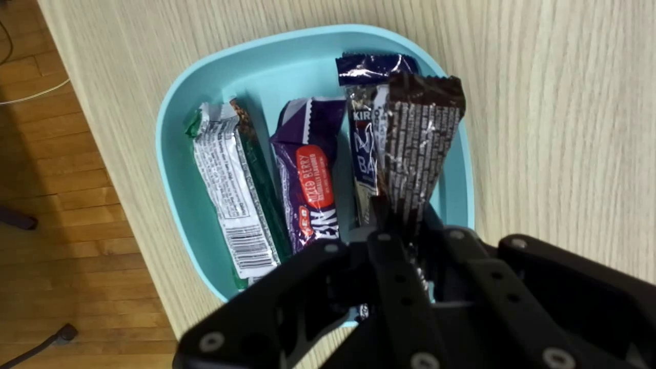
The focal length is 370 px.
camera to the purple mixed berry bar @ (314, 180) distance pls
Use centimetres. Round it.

20

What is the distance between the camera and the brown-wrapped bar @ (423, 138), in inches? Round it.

5

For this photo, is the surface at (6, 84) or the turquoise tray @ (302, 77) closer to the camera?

turquoise tray @ (302, 77)

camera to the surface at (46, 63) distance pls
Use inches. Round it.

43

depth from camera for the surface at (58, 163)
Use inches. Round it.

47

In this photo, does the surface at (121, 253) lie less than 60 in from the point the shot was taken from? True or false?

true

